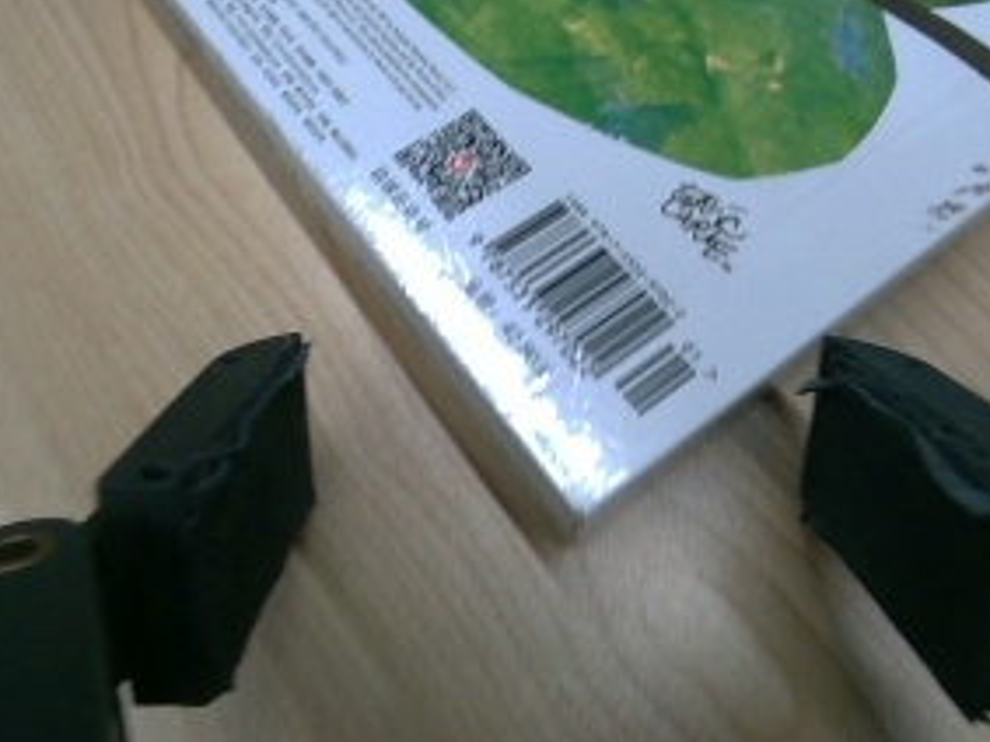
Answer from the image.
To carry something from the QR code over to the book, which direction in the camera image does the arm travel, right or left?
Right

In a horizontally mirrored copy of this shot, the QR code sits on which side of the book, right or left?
Right

